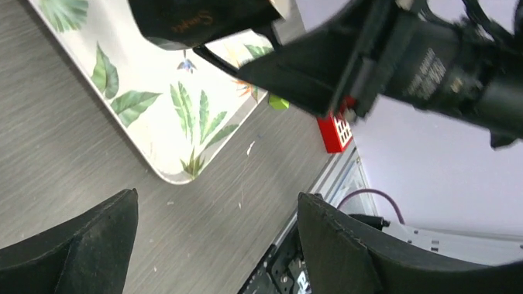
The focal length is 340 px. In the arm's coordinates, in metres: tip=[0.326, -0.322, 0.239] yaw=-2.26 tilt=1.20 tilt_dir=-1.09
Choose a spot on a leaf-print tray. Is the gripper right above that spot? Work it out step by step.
Leaf-print tray: pixel (180, 107)
Spot straight below the gripper: (47, 202)
Offset right in the picture ≈ 0.139 m
Offset up in the picture ≈ 0.119 m
Picture right, in the arm's axes = (cos(yaw), sin(yaw)) = (cos(-2.26), sin(-2.26)) = (-0.636, -0.772)
Picture up, in the arm's axes = (-sin(yaw), cos(yaw)) = (0.772, -0.636)
Move = offset right × picture right + offset up × picture up = 0.139 × (-0.636, -0.772) + 0.119 × (0.772, -0.636) = (0.003, -0.183) m
Target = tip + move = (0.326, -0.322) + (0.003, -0.183) = (0.329, -0.505) m
Distance to move = √(0.003² + (-0.183)²) = 0.183 m
Lined up (within 0.02 m)? 0.183 ≥ 0.02, so no
